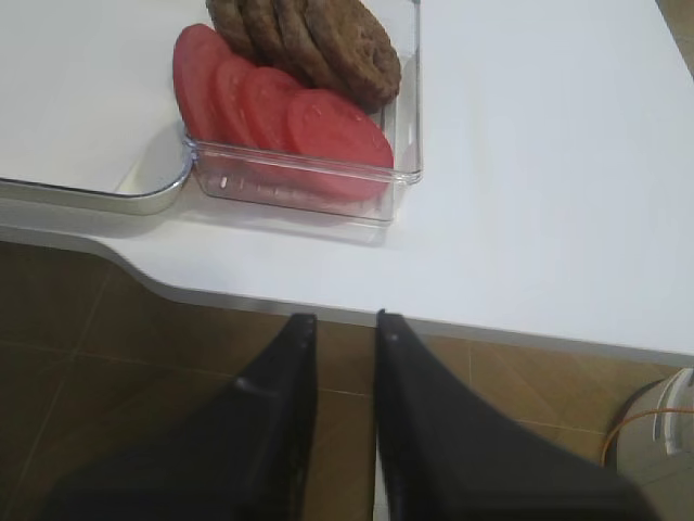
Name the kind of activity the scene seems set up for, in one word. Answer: Cooking
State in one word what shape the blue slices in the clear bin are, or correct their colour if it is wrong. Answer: Red
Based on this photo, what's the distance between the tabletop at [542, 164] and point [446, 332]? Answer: 16.0 centimetres.
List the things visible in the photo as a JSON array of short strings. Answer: ["white table", "clear plastic bin", "red round slices", "brown patties", "metal-rimmed tray", "dark gripper fingers", "brown tiled floor", "whitish rounded object with an orange cord"]
